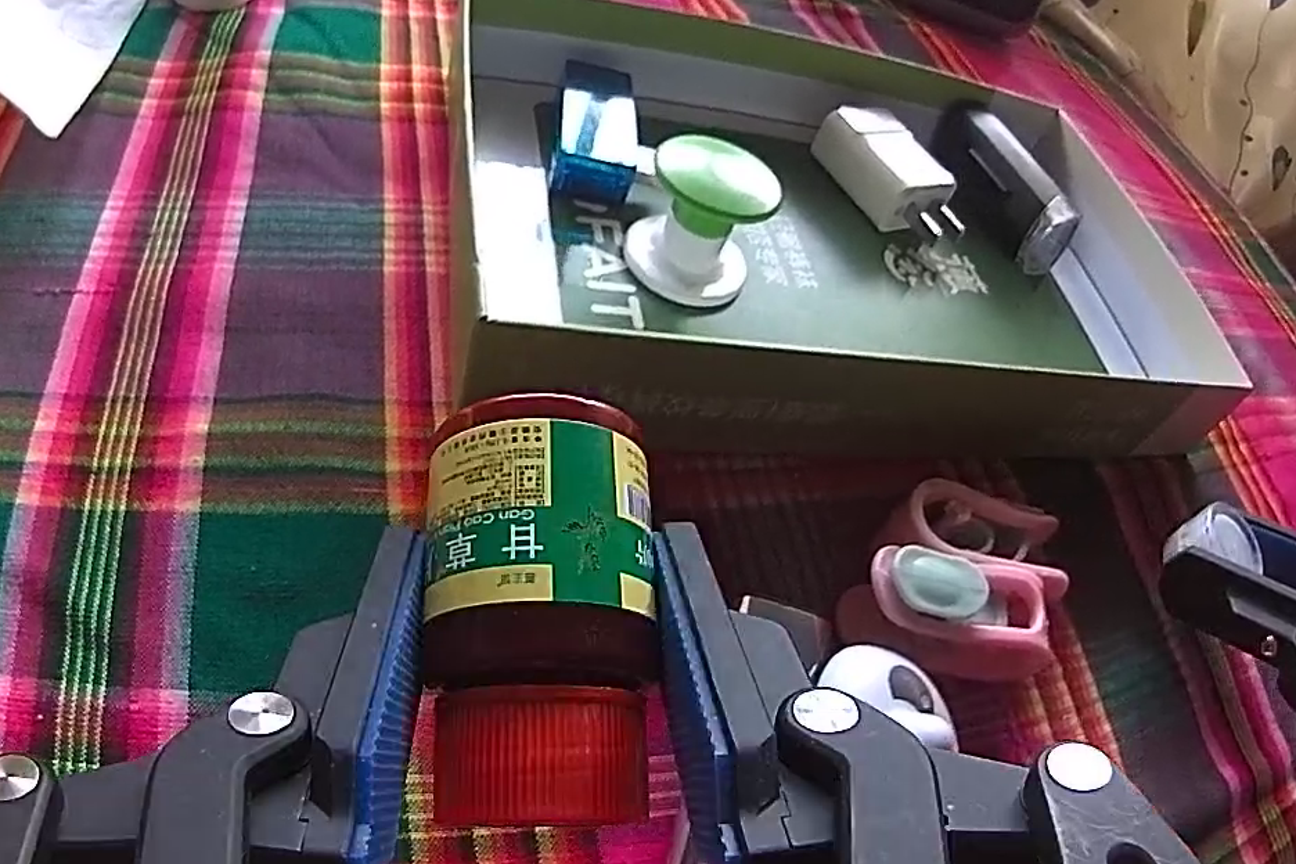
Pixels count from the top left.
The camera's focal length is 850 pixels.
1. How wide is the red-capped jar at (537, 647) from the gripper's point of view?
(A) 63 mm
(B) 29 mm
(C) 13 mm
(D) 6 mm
(B)
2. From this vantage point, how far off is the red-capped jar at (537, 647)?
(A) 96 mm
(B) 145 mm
(A)
